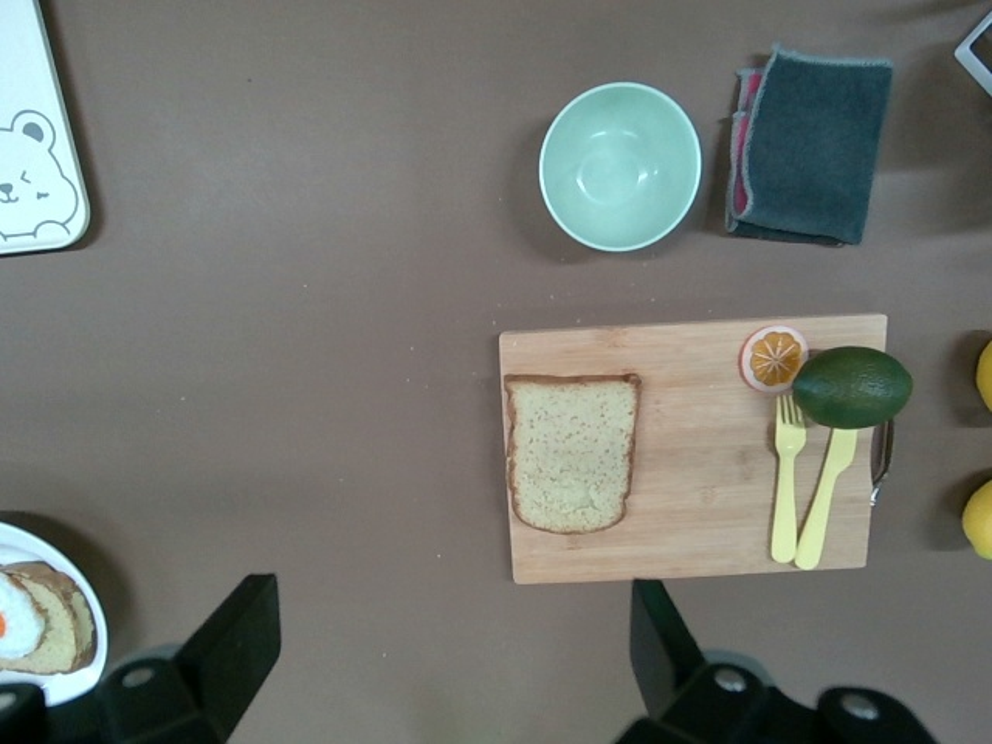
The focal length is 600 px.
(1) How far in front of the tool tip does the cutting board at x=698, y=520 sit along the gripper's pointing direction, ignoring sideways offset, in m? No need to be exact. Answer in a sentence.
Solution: Along the tool axis, the cutting board at x=698, y=520 sits beyond the tool tip by 0.37 m.
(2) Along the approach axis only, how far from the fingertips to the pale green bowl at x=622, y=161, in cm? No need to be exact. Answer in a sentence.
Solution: The remaining forward travel before the fingers are even with the pale green bowl at x=622, y=161 is 34 cm.
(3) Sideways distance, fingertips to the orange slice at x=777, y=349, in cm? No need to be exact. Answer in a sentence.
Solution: To line the gripper up with the orange slice at x=777, y=349, it needs to move 25 cm to the right.
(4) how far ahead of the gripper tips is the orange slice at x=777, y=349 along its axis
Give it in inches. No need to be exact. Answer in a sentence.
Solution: Only counting the approach direction, the orange slice at x=777, y=349 is forward of the fingertip plane by 14 in.
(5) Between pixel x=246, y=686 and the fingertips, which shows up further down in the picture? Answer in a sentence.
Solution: In the picture, pixel x=246, y=686 appears further down.
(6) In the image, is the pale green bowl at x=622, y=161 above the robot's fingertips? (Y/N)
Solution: Y.
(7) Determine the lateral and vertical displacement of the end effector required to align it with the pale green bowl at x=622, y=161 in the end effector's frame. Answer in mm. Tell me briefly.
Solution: Move 112 mm to the right and 192 mm up.
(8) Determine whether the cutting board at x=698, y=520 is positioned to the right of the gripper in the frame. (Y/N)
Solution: Y.
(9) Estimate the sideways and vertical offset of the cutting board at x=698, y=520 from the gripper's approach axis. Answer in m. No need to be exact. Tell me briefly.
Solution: It's 0.20 m to the right and 0.12 m down.
